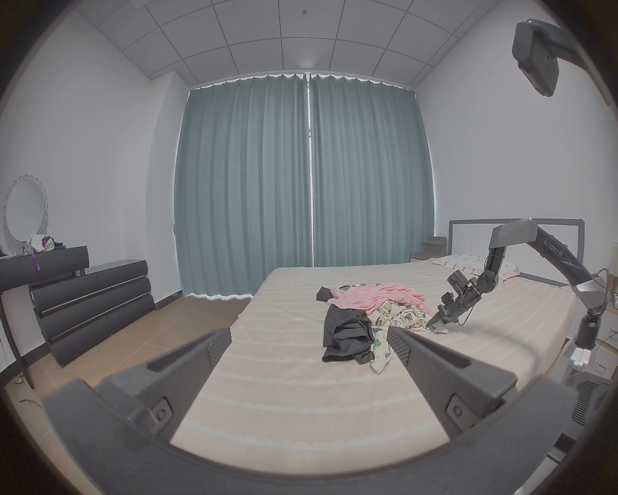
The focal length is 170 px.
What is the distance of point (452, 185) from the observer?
148.5cm

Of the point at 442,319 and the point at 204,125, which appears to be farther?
the point at 204,125

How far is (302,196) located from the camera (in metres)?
1.758

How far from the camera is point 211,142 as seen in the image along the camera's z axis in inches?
64.38

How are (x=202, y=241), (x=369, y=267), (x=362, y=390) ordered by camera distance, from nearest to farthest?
1. (x=362, y=390)
2. (x=369, y=267)
3. (x=202, y=241)

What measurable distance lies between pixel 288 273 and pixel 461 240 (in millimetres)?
1850

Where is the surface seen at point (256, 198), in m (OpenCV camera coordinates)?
(-0.565, -0.532, 1.737)

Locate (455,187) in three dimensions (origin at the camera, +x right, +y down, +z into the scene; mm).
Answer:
(1682, -688, 1443)

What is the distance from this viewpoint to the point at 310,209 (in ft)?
5.806

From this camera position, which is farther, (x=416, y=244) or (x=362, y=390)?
(x=416, y=244)

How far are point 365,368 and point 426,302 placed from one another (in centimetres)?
54.6

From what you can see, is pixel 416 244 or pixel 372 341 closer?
pixel 372 341

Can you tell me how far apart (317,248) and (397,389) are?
5.183ft

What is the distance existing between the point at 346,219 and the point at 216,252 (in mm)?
1523

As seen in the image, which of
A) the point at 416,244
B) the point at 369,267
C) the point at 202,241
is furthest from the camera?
the point at 416,244

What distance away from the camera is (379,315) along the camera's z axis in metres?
0.529

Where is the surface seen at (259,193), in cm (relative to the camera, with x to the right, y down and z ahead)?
(-52.9, -59.3, 174.0)

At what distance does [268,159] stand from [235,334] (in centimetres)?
175.9

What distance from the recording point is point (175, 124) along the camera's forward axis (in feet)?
4.774

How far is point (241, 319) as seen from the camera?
622mm

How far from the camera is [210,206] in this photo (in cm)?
171.4

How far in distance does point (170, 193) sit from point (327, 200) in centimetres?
188.3

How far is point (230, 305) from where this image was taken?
66.77 inches
